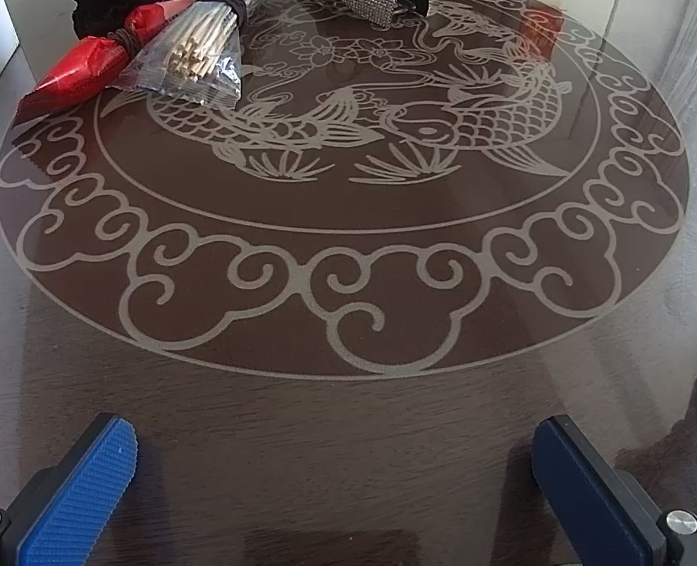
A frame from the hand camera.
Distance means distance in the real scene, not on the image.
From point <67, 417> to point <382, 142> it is 14.7 cm.
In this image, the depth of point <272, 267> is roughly 14.5 cm.
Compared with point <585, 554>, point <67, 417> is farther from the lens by 3.7 cm.
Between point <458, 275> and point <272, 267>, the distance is 5.7 cm.
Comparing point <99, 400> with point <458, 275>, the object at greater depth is point <458, 275>.
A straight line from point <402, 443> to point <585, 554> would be 5.4 cm long.
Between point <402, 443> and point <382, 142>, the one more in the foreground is point <402, 443>.
